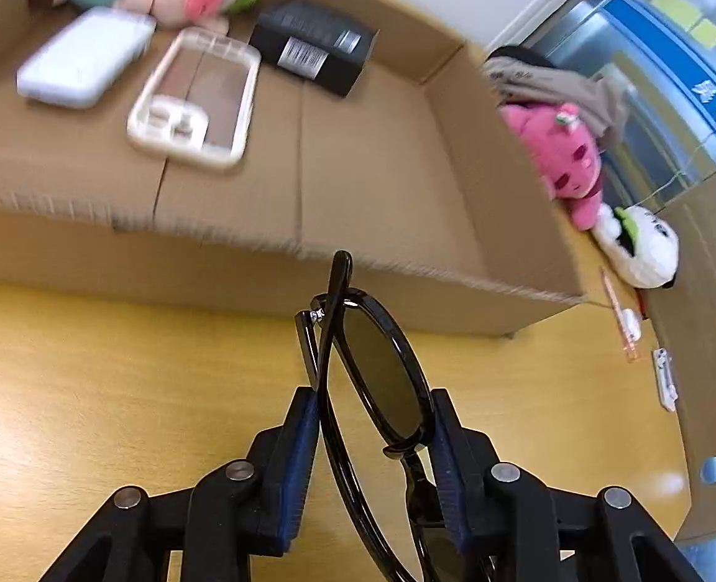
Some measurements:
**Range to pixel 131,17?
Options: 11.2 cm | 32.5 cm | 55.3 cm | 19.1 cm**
19.1 cm

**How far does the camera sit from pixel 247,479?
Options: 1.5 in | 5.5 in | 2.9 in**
2.9 in

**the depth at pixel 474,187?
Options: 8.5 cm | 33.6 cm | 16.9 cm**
33.6 cm

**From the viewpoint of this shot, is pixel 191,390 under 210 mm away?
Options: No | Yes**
Yes

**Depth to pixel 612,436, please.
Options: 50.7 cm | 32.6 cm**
32.6 cm

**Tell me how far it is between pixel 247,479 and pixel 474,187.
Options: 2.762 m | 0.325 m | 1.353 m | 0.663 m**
0.325 m

